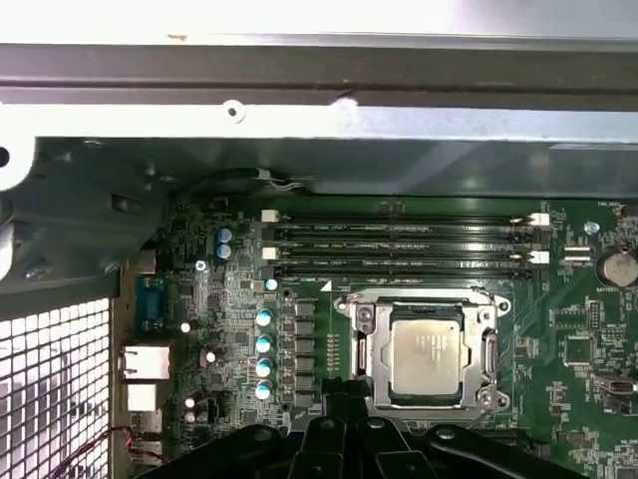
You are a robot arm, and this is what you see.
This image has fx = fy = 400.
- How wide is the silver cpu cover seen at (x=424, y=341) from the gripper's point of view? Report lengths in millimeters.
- around 82 mm
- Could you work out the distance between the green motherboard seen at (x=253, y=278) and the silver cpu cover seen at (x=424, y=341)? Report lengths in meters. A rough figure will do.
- around 0.10 m
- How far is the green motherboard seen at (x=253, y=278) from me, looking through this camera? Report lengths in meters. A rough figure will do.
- around 0.23 m
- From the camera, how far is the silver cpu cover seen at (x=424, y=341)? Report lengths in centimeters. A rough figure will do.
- around 22 cm
